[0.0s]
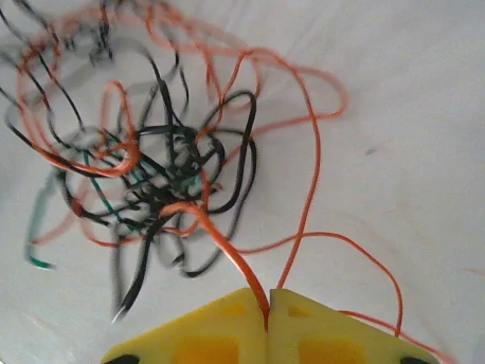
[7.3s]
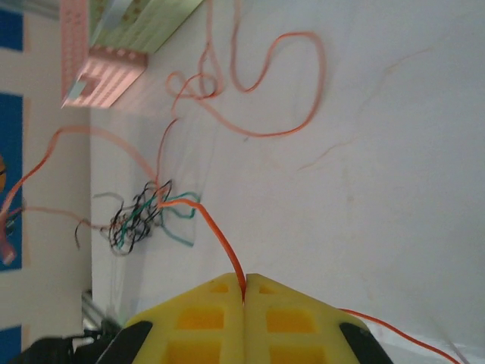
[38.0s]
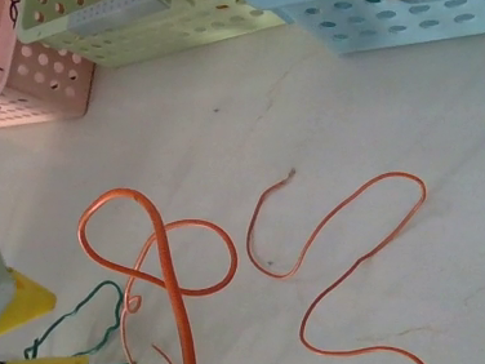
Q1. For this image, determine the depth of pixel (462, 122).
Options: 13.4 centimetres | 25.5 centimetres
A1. 25.5 centimetres

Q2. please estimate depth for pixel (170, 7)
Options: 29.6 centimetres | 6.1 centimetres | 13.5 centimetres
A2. 29.6 centimetres

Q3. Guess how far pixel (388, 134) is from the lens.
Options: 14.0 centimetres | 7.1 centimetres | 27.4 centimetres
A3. 27.4 centimetres

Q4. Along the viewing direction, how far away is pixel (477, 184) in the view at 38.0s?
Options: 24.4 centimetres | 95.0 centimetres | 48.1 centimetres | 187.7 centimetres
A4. 24.4 centimetres

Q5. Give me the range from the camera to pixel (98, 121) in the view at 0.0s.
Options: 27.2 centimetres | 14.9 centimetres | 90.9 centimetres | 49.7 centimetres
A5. 27.2 centimetres

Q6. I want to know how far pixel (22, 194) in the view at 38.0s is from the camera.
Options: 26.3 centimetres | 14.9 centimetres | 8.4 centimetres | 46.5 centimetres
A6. 46.5 centimetres

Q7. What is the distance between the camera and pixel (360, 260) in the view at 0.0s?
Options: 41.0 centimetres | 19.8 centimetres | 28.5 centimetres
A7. 19.8 centimetres

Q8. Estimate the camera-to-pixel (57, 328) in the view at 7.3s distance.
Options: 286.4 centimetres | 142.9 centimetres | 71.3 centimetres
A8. 71.3 centimetres

